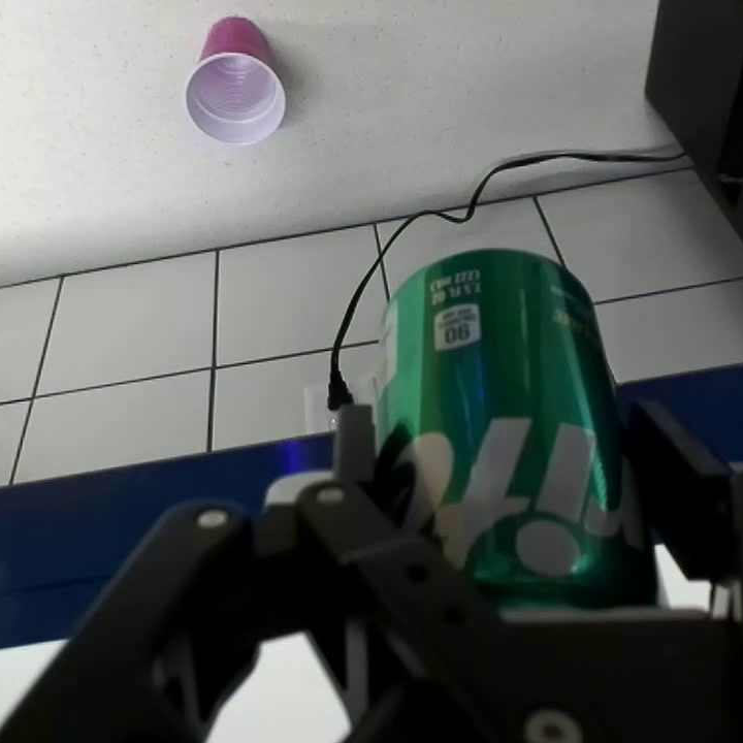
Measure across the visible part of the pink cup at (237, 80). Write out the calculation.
Physical size ≈ 8.9 cm
Edges: (186, 100), (272, 68)
Size in pixels = √((272 − 186)² + (100 − 68)²) = 92 px
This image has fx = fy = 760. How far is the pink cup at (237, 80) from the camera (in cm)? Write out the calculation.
Depth = focal length × physical size ÷ size in pixels = 760 × 8.9 ÷ 92 = 73.5 cm
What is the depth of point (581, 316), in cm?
16.9
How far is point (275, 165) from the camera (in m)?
0.89
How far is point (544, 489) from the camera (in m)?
0.13
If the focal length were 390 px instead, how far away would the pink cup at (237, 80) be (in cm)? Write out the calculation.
Depth = focal length × physical size ÷ size in pixels = 390 × 8.9 ÷ 92 = 37.7 cm
